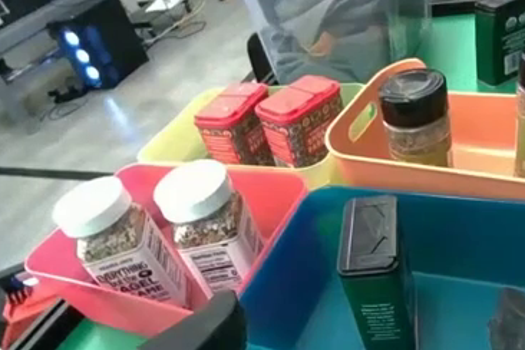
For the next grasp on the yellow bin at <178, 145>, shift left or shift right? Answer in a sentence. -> The yellow bin at <178, 145> is positioned to the gripper's left.
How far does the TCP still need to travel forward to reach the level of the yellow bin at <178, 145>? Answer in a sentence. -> Along where the gripper points, the separation between its tips and the yellow bin at <178, 145> is 35.6 cm.
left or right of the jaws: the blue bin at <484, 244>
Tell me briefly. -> The blue bin at <484, 244> lies to the gripper's right.
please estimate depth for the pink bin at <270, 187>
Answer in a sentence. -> The distance from the camera to the pink bin at <270, 187> comes out to 34.9 cm.
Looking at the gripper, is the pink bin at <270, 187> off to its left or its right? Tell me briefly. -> The pink bin at <270, 187> lies to the gripper's left.
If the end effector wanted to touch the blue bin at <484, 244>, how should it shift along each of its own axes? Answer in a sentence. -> It's 8.8 cm to the right, 4.9 cm down and 17.2 cm forward in the gripper's frame.
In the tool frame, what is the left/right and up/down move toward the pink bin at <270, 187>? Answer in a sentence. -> Move the gripper 5.1 cm to the left and 3.1 cm down.
